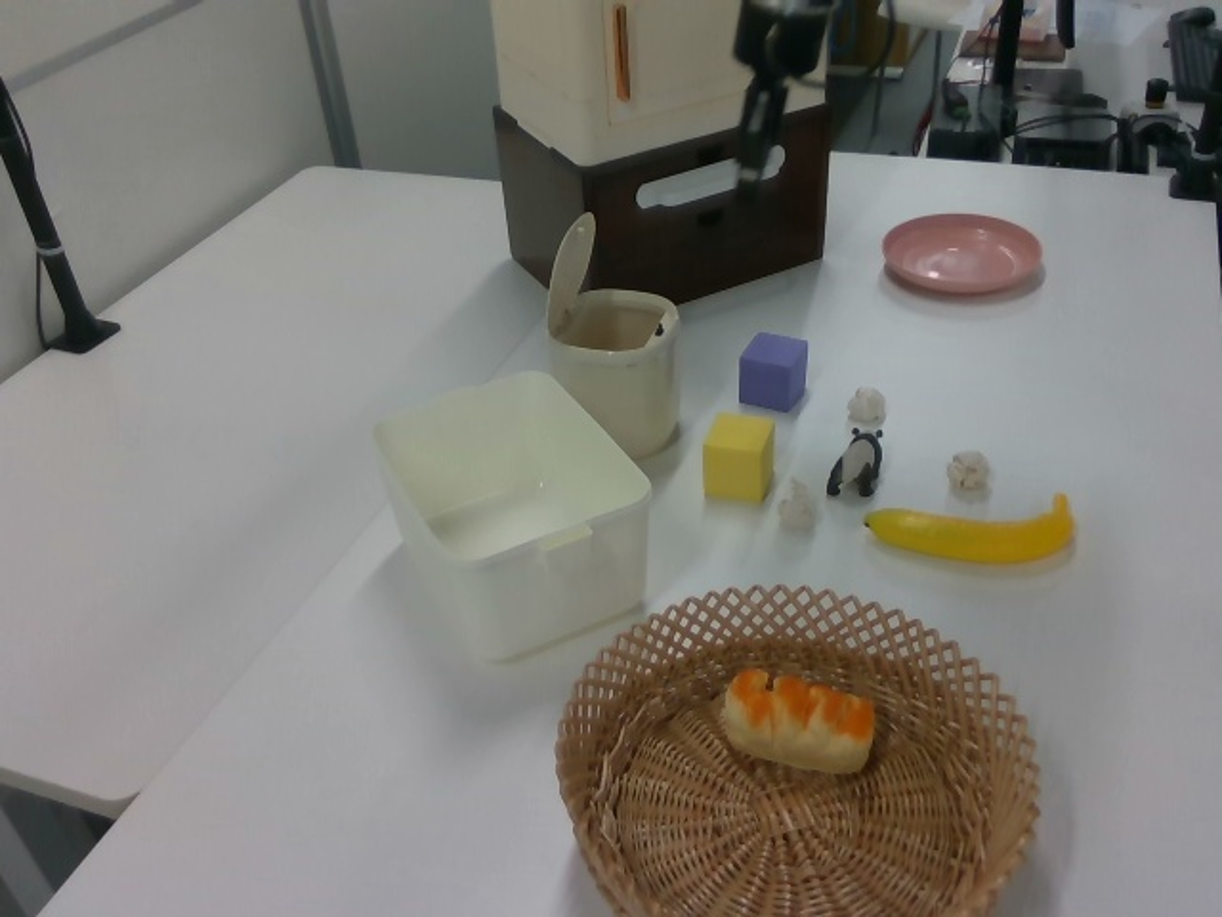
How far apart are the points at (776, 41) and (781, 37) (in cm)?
0.5
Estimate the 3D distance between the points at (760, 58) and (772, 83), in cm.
2.2
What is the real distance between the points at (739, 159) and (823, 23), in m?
0.130
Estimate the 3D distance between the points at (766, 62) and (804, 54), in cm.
3.2
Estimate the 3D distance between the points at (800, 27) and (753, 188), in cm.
15.3
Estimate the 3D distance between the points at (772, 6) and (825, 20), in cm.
5.1
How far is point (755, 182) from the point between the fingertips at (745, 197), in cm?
2.2
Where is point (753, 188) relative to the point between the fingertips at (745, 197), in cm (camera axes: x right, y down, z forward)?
0.4, -0.4, -2.2
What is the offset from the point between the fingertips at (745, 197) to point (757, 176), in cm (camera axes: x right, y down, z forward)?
0.8, -1.4, -2.2
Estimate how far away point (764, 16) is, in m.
0.952
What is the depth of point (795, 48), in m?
0.959
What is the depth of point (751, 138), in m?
0.987
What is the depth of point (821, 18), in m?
0.969
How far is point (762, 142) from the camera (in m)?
0.987
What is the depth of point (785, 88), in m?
1.021
